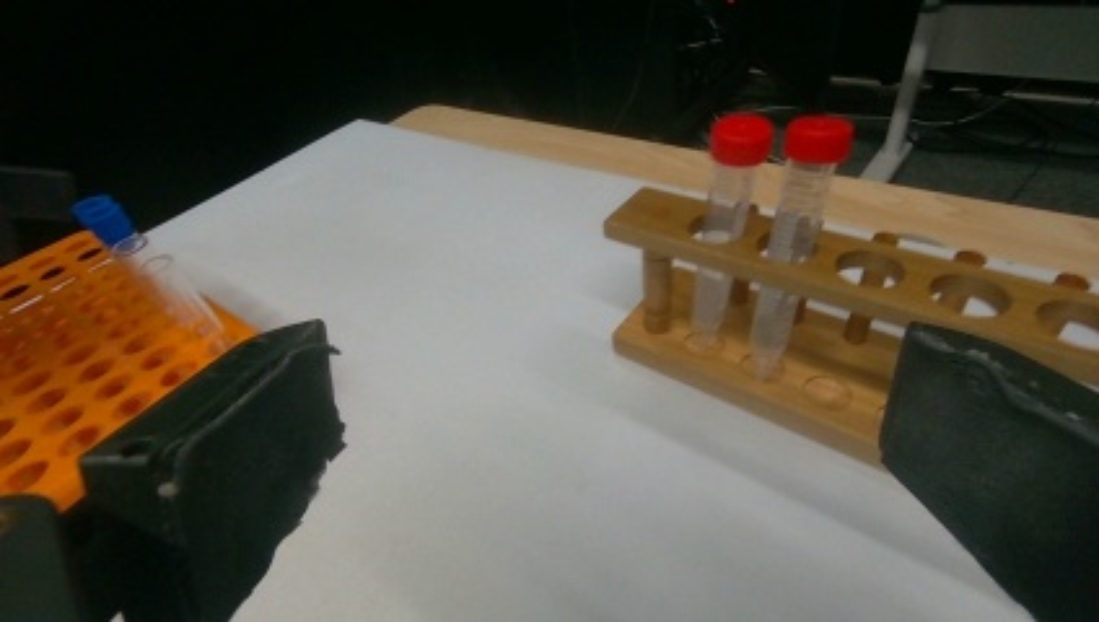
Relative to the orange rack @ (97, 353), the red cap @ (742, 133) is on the right in the image.
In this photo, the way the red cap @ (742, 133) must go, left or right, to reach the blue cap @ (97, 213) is left.
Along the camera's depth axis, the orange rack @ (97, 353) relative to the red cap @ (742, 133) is farther.
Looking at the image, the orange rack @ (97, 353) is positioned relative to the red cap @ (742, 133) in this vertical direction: down.
